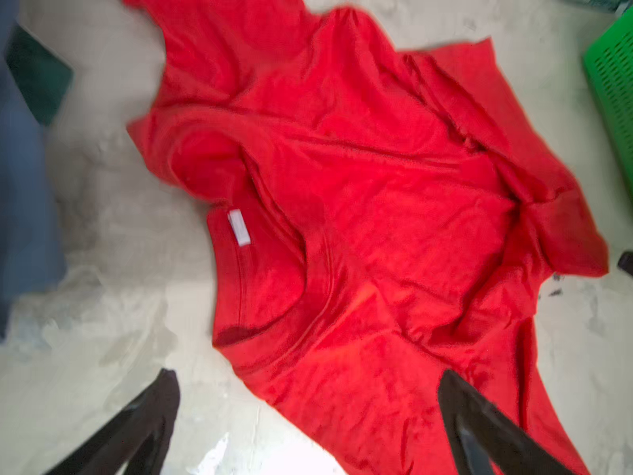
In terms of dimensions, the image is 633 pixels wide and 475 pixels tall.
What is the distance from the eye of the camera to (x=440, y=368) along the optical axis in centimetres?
24.6

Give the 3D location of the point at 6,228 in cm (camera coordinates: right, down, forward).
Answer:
(-16.4, -0.5, 13.6)

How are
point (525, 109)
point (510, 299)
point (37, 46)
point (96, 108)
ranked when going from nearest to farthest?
point (37, 46)
point (96, 108)
point (510, 299)
point (525, 109)

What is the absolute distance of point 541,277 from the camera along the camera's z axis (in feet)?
0.93

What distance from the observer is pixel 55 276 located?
15.2cm

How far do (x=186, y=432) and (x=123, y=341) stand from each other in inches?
2.90

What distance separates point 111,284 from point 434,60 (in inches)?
14.99

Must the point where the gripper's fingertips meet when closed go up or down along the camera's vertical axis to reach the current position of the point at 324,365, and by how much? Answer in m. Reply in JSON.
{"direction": "down", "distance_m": 0.047}

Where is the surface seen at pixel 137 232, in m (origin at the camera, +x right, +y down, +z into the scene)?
(-0.138, -0.004, 0.200)

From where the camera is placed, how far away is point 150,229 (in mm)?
204

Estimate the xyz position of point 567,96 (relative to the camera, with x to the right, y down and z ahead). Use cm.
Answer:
(36.8, -19.3, 39.1)

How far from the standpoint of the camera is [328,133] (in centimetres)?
26.5

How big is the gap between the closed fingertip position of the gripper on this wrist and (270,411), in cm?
13.6

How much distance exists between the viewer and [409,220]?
10.54 inches

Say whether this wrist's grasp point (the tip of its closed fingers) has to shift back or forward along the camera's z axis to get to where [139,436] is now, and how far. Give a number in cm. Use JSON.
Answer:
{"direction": "back", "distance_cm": 2.2}

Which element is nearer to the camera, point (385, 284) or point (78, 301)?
point (78, 301)

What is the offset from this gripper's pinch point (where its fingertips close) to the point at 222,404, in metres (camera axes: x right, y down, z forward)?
(-0.066, 0.065, 0.100)

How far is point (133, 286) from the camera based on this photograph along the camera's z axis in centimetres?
19.3

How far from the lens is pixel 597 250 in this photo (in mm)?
299

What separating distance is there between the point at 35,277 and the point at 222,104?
176 mm

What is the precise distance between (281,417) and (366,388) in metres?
0.07

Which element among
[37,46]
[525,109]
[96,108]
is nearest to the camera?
[37,46]

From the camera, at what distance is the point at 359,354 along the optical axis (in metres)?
0.23

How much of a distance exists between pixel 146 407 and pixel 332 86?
28.7 centimetres

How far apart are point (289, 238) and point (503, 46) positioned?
16.15 inches

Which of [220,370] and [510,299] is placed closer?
[220,370]
